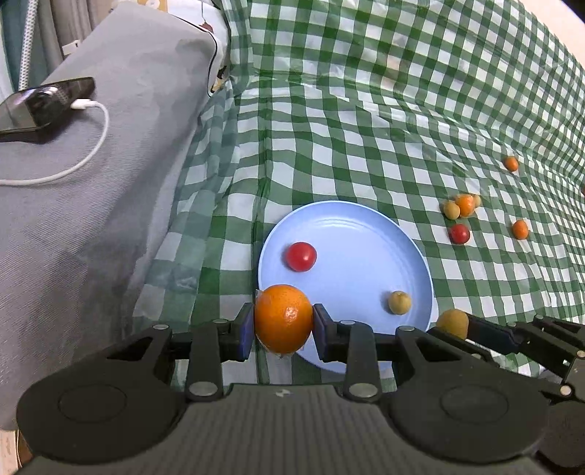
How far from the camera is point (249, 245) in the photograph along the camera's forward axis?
290 millimetres

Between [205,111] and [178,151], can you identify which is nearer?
[178,151]

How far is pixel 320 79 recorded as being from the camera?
0.49 meters

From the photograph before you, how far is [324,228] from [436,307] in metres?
0.17

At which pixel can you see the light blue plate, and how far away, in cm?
(351, 234), 31.6 cm

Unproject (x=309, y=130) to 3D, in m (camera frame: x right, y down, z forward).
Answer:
(0.038, -0.176, 0.398)

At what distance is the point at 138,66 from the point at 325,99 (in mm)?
341

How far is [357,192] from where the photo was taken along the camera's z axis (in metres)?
0.37

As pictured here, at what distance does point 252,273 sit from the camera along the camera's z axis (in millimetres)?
276

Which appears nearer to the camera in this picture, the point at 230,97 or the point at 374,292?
the point at 374,292

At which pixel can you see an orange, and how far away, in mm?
(283, 319), 130 mm

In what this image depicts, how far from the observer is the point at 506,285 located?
0.32 m

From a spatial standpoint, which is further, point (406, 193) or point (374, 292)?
point (406, 193)

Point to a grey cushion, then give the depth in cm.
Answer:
[91, 182], 16.3 cm

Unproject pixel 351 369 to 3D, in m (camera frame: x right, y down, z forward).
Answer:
(0.019, 0.035, 0.069)

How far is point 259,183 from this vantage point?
1.040ft

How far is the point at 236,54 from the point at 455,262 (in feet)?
1.66

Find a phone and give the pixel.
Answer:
[44, 104]

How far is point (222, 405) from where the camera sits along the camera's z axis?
0.05 m

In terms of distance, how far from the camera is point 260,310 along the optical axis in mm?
136

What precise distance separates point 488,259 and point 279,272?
336 millimetres
